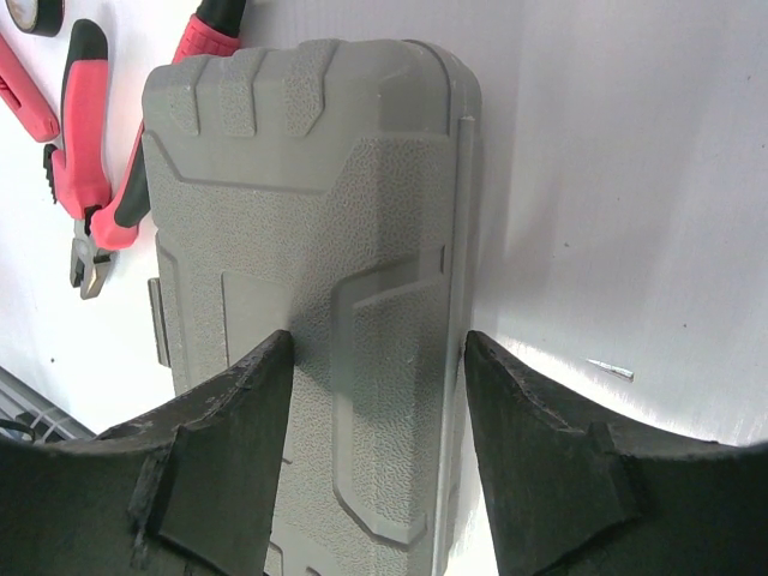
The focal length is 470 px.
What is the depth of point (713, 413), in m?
0.127
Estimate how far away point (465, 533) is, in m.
0.185
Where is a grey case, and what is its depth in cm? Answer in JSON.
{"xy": [310, 167], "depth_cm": 11.7}
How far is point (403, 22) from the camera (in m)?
0.147
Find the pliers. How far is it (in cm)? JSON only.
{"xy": [78, 180], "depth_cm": 25.0}
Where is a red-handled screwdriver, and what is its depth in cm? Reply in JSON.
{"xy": [211, 33], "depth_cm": 17.8}
